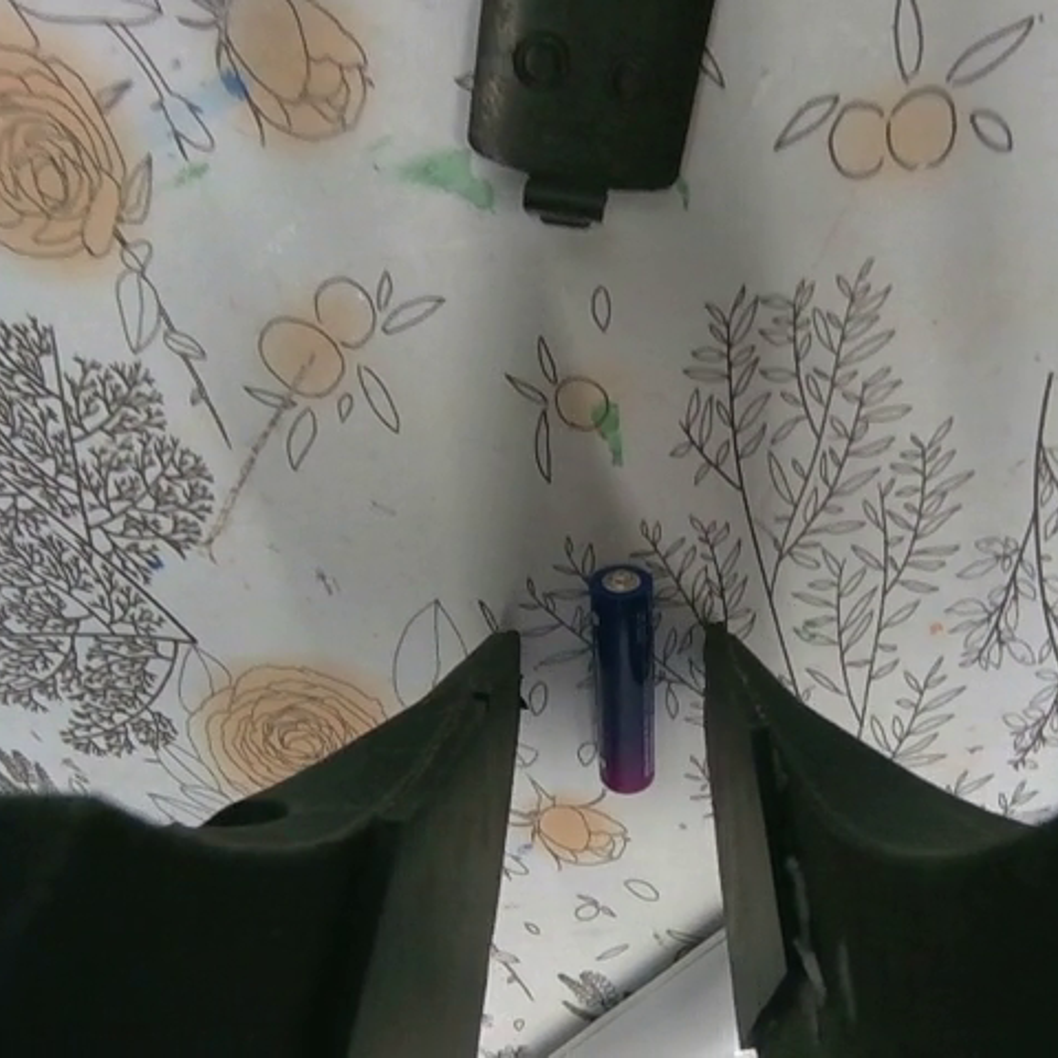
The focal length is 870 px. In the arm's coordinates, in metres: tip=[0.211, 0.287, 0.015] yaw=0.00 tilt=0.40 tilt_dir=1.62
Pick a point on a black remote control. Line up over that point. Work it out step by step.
Black remote control: pixel (583, 82)
Where the gripper would land: (612, 649)
Error right in the picture ≈ -0.003 m
Error up in the picture ≈ 0.086 m
Picture right, in the arm's axes = (cos(yaw), sin(yaw)) = (cos(0.00), sin(0.00)) = (1.000, 0.000)
Picture up, in the arm's axes = (-sin(yaw), cos(yaw)) = (0.000, 1.000)
Move = error right × picture right + error up × picture up = -0.003 × (1.000, 0.000) + 0.086 × (0.000, 1.000) = (-0.003, 0.086) m
New position = tip + move = (0.211, 0.287) + (-0.003, 0.086) = (0.208, 0.373) m
Distance to move = √((-0.003)² + 0.086²) = 0.086 m
Lined up to begin with (within 0.02 m)? 0.086 ≥ 0.02, so no
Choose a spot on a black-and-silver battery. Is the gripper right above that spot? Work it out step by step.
Black-and-silver battery: pixel (622, 589)
Where the gripper would land: (612, 649)
Error right in the picture ≈ 0.001 m
Error up in the picture ≈ 0.012 m
Picture right, in the arm's axes = (cos(yaw), sin(yaw)) = (cos(0.00), sin(0.00)) = (1.000, 0.000)
Picture up, in the arm's axes = (-sin(yaw), cos(yaw)) = (0.000, 1.000)
Move = error right × picture right + error up × picture up = 0.001 × (1.000, 0.000) + 0.012 × (0.000, 1.000) = (0.001, 0.012) m
New position = tip + move = (0.211, 0.287) + (0.001, 0.012) = (0.212, 0.299) m
Distance to move = √(0.001² + 0.012²) = 0.012 m
Lined up (within 0.02 m)? 0.012 < 0.02, so yes
